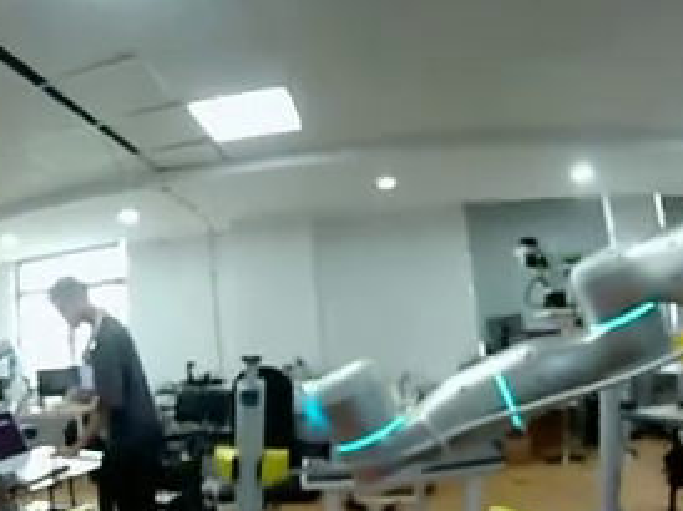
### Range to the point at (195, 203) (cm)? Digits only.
452.5

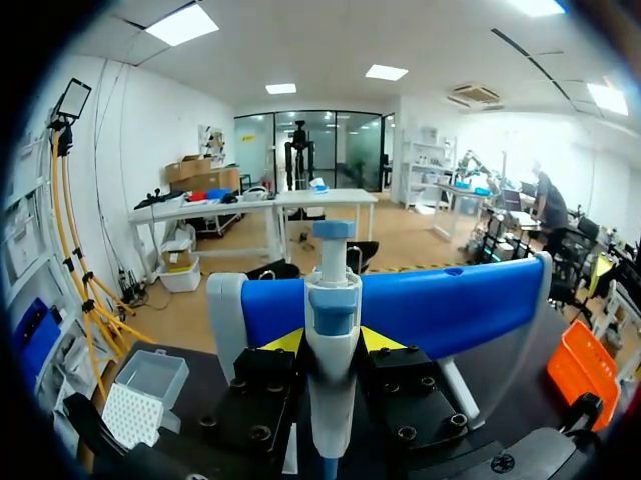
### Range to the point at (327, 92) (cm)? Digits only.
389.7

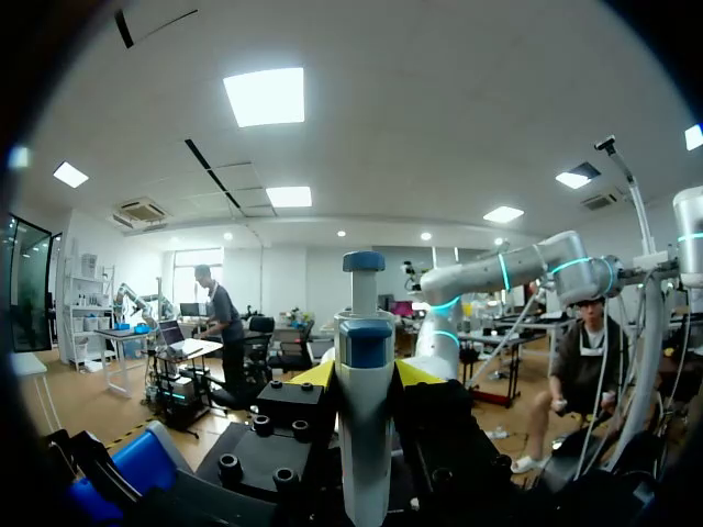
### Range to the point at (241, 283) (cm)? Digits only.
485.9

